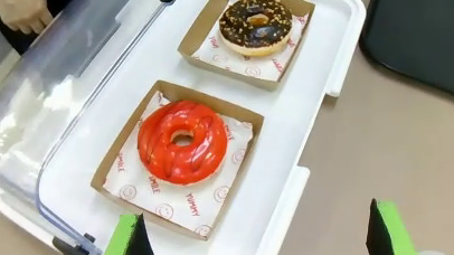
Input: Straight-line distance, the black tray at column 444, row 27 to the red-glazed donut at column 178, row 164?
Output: about 43.1 centimetres
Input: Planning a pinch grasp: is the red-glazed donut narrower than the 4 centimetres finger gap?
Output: no
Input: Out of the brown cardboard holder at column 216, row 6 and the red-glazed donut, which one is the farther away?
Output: the brown cardboard holder
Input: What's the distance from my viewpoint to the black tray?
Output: about 53.5 centimetres
